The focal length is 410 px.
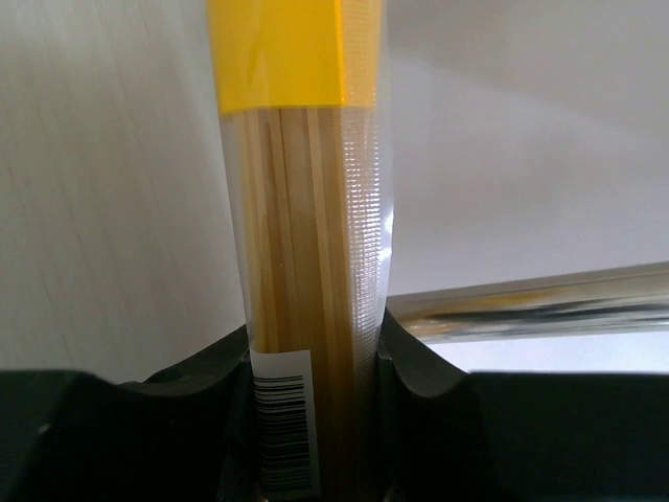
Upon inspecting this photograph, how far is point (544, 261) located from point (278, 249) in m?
0.180

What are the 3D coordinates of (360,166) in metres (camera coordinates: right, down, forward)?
(0.003, -0.016, 0.081)

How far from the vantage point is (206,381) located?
0.071 meters

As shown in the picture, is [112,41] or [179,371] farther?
[112,41]

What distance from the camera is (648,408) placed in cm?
3.2

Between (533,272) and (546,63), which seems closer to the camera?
(546,63)

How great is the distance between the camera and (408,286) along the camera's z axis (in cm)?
24.7

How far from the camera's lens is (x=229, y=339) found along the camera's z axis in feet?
0.320

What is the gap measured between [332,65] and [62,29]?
100 mm

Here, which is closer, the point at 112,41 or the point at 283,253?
the point at 283,253

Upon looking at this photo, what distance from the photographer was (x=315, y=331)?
0.081 meters

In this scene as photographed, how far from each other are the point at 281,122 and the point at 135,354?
0.094 m

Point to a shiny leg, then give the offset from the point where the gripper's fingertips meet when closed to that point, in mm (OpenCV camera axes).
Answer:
(544, 301), offset (90, 4, 23)

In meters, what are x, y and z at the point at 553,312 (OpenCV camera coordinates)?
(0.088, 0.027, 0.171)

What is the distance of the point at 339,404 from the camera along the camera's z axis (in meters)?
0.085

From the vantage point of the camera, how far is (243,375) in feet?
0.267

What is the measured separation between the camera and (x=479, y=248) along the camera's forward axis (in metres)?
0.226

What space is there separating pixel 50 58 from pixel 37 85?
0.41 inches
